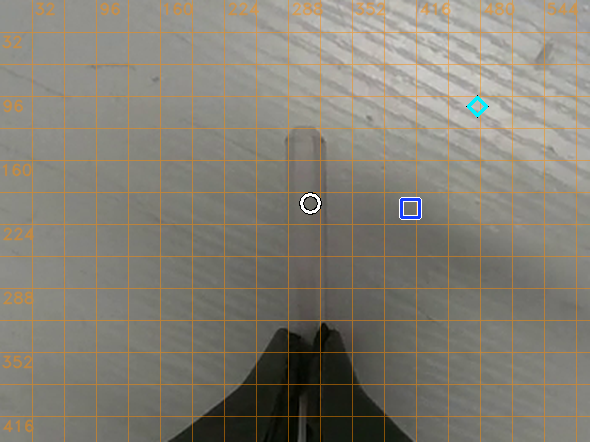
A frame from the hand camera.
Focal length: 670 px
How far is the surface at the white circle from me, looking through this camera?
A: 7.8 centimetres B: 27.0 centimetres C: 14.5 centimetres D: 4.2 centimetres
C
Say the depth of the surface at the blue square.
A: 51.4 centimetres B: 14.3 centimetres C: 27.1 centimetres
B
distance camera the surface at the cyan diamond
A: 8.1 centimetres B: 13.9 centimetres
B
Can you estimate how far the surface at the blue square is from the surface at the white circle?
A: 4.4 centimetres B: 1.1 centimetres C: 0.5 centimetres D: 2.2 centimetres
D
